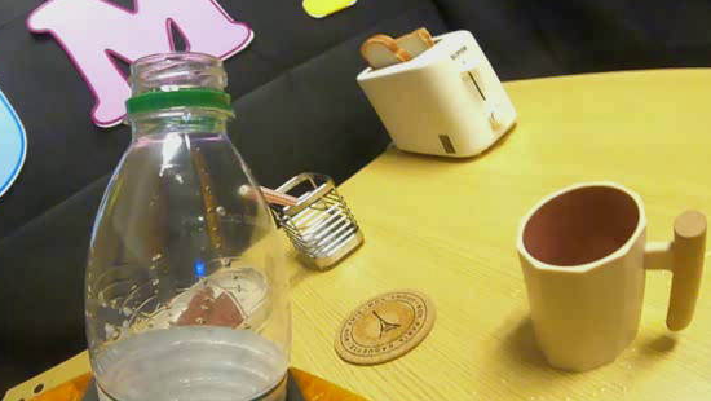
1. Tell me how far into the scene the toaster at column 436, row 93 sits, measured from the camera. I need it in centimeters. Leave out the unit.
54.1
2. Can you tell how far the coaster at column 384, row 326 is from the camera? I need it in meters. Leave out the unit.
0.360
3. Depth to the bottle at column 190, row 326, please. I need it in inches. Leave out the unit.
3.6
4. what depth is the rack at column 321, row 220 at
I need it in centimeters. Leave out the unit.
49.7
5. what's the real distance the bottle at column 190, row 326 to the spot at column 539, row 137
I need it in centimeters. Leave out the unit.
59.9
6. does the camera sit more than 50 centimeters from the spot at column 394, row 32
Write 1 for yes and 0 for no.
1
